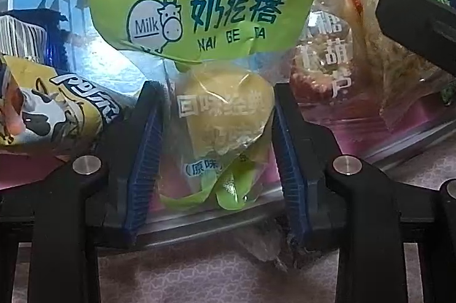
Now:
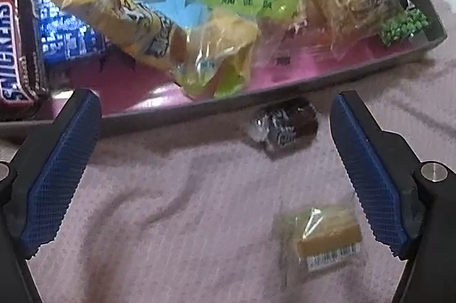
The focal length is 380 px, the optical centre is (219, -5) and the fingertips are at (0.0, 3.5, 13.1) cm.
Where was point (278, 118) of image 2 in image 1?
[298, 237]
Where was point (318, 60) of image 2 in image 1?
[363, 135]
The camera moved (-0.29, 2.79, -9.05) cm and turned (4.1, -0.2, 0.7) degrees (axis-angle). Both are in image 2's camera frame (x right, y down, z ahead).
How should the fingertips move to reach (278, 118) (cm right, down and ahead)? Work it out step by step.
Same point in image 1: (298, 237)
Lens distortion: too large to triangulate
Estimated depth ≈ 20.1 cm
Right of the camera ≈ 3.3 cm
Down from the camera ≈ 6.8 cm
Offset = (right, down, depth) − fingertips = (3.3, 6.8, 20.1) − (0.0, 3.5, 13.1) = (3.3, 3.3, 7.0) cm
Between the fingers? no
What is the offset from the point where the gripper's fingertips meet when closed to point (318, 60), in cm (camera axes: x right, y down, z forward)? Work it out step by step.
Same point in image 1: (363, 135)
Lens distortion: large, but it has little effect on this depth
Without the rotation = (363, 135) rotated by (-4.1, 0.2, -0.7) degrees = (371, 165)
Shift in y = 165 − 60 = 105 px
Pixels from centre = 165 − (-5) = 170 px
Depth = (focal length × move down − pixels from centre × move ahead) / shift = (380 × 2.79 − 170 × (-9.05)) / 105 = (1060.2 − (-1538.5)) / 105 = 2598.7 / 105 = 24.7 cm
Right of the camera ≈ 6.7 cm
Down from the camera ≈ 4.4 cm
Offset = (right, down, depth) − fingertips = (6.7, 4.4, 24.7) − (0.0, 3.5, 13.1) = (6.7, 0.9, 11.6) cm
Between the fingers? no
